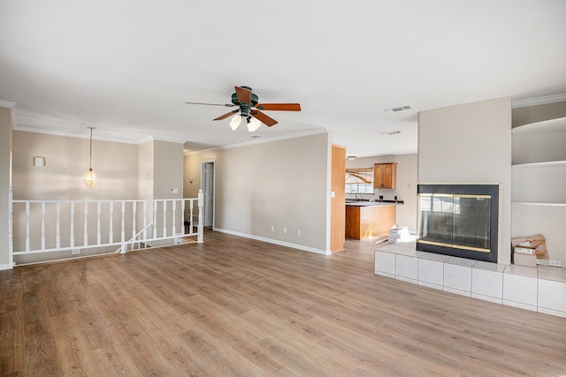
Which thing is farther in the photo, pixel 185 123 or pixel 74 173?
pixel 74 173

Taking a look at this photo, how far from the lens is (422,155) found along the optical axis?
13.3 feet

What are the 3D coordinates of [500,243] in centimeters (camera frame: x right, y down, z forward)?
(276, 70, 351)

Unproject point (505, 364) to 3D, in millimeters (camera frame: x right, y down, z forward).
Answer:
(1655, 1309, 2053)

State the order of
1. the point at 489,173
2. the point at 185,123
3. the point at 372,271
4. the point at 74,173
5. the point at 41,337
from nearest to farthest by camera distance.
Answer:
1. the point at 41,337
2. the point at 489,173
3. the point at 372,271
4. the point at 185,123
5. the point at 74,173

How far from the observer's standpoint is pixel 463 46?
7.58 feet

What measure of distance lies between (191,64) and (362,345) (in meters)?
2.98

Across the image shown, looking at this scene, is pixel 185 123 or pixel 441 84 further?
pixel 185 123

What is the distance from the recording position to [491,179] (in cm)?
355

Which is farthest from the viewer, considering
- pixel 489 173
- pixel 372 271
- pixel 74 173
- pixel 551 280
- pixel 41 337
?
pixel 74 173

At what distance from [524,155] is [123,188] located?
799 centimetres

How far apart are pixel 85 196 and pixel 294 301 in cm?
589

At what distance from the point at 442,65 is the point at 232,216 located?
6028mm

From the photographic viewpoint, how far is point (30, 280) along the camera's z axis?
361 cm

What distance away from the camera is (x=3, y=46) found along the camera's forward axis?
2393mm

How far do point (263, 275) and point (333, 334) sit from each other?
174cm

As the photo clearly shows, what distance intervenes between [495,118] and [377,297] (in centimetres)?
272

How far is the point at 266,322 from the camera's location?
263 cm

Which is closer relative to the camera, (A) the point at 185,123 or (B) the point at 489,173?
(B) the point at 489,173

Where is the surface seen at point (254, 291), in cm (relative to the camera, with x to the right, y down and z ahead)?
(-35, 128, 340)

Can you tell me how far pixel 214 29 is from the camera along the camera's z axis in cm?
211

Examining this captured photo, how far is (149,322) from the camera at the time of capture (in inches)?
101

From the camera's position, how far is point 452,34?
2.14 m
